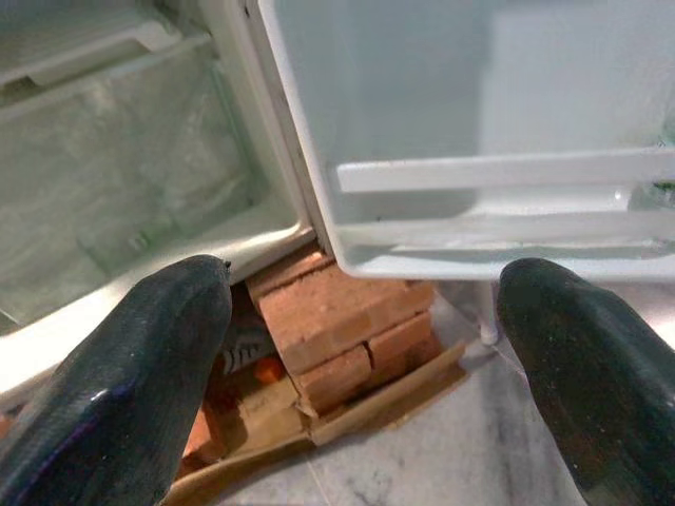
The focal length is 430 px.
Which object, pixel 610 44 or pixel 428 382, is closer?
pixel 610 44

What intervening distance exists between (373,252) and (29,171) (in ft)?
1.210

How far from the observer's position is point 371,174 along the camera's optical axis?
346 mm

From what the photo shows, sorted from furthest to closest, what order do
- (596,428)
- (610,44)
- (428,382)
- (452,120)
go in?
(428,382)
(452,120)
(610,44)
(596,428)

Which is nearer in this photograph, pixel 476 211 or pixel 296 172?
pixel 476 211

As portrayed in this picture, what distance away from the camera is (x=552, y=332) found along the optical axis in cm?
7.8

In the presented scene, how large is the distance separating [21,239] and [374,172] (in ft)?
1.344

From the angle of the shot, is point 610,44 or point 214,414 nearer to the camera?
point 610,44

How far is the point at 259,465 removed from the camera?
1.988 ft

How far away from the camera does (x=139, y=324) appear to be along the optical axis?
6.6 centimetres

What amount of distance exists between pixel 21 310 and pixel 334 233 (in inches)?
16.22

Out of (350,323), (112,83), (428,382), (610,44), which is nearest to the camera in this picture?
(610,44)

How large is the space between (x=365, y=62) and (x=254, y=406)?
53.0cm

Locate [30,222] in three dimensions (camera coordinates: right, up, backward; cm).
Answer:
(-34.3, 3.5, -47.2)

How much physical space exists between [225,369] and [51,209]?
14.52 inches

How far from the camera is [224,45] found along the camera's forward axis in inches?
17.34

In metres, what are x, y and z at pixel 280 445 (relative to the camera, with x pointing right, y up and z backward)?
(-0.081, -0.260, -0.582)

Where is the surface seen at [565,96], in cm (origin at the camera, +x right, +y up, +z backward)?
(18.2, 12.7, -34.0)

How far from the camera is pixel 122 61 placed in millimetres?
430

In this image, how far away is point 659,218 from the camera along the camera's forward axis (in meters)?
0.335

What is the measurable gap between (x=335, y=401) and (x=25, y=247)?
0.430 m

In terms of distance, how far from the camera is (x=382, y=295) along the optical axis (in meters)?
0.534

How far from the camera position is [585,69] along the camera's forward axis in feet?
1.059
